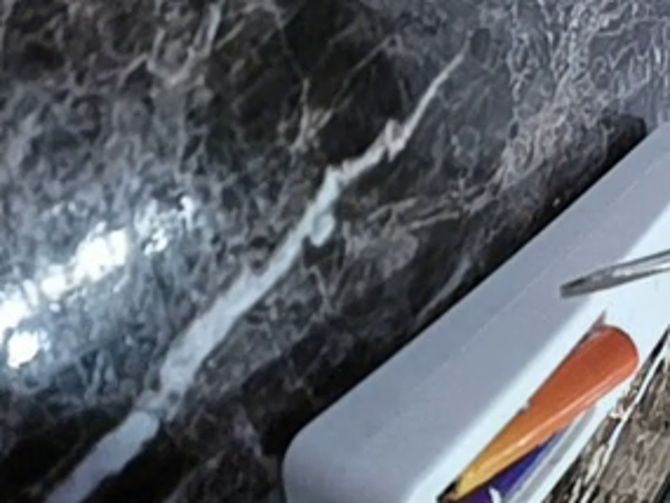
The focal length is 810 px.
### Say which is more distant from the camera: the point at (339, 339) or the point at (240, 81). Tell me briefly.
The point at (339, 339) is deeper.

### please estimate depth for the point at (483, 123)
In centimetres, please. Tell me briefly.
Maybe 12.7 cm.

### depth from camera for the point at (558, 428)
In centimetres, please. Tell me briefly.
Somewhere near 11.8 cm.

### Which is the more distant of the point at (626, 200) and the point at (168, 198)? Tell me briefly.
I think the point at (626, 200).

